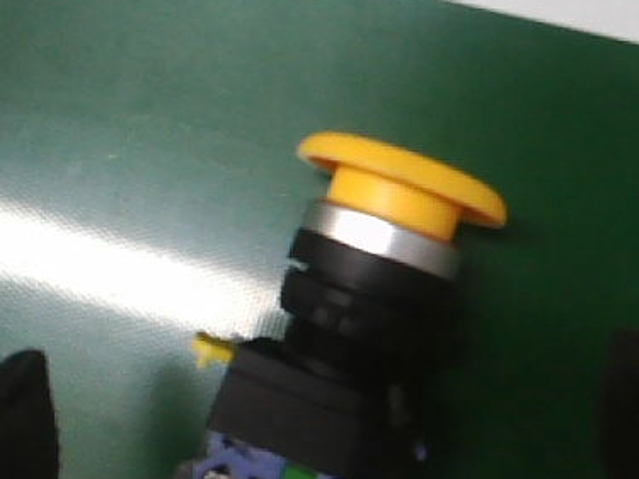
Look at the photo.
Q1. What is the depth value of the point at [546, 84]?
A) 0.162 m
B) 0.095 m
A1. A) 0.162 m

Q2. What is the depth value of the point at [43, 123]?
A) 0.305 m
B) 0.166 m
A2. B) 0.166 m

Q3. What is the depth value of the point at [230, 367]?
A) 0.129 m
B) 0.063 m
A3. A) 0.129 m

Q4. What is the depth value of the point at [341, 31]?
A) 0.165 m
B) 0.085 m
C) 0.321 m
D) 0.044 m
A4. A) 0.165 m

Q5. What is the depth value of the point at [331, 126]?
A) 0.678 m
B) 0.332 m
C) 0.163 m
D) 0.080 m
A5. C) 0.163 m

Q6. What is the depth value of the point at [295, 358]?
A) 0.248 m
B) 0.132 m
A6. B) 0.132 m

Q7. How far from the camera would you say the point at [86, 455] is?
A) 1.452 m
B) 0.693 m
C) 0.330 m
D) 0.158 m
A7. D) 0.158 m

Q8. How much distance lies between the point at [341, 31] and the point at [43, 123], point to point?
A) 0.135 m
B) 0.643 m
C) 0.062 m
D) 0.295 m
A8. C) 0.062 m

